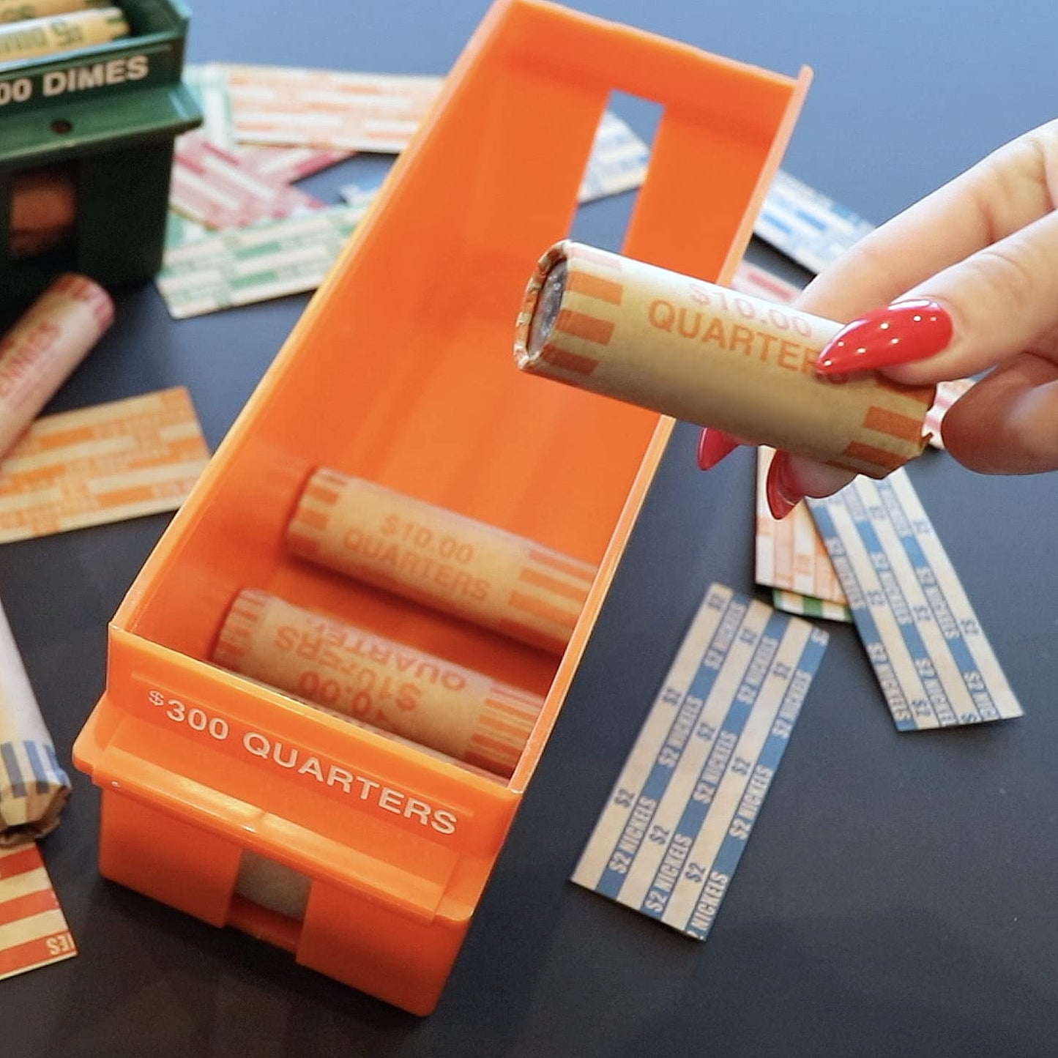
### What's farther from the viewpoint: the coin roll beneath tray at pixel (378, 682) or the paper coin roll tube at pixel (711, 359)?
The coin roll beneath tray

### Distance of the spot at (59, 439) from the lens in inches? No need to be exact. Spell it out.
Eighteen inches

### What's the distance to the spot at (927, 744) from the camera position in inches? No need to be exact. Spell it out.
Eighteen inches

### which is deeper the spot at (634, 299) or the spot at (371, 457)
The spot at (371, 457)

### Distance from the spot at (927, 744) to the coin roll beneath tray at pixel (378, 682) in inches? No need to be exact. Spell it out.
Five inches

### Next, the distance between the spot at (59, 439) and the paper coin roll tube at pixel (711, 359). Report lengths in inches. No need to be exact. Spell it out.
Eight inches

